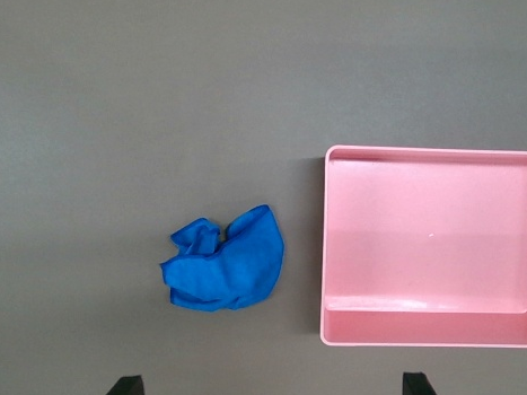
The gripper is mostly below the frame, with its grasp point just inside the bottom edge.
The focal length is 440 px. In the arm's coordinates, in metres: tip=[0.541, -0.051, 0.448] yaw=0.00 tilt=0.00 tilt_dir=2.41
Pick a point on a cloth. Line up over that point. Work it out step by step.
Cloth: pixel (230, 272)
Where the gripper would land: (293, 228)
Offset right in the picture ≈ -0.083 m
Offset up in the picture ≈ -0.052 m
Picture right, in the arm's axes = (cos(yaw), sin(yaw)) = (cos(0.00), sin(0.00)) = (1.000, 0.000)
Picture up, in the arm's axes = (-sin(yaw), cos(yaw)) = (0.000, 1.000)
Move = offset right * picture right + offset up * picture up = -0.083 * (1.000, 0.000) + (-0.052) * (0.000, 1.000) = (-0.083, -0.052) m
Goal = tip + move = (0.541, -0.051) + (-0.083, -0.052) = (0.458, -0.103) m
Distance to move = sqrt((-0.083)^2 + (-0.052)^2) = 0.098 m
Lined up already (within 0.02 m)? 0.098 >= 0.02, so no
